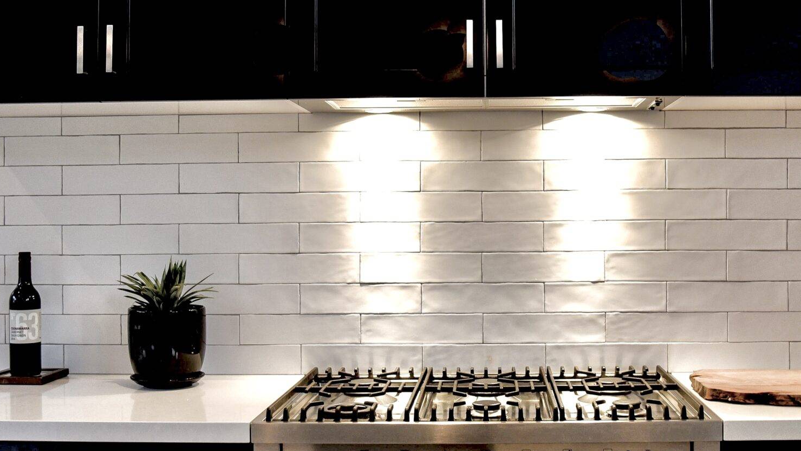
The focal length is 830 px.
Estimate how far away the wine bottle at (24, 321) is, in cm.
234.6
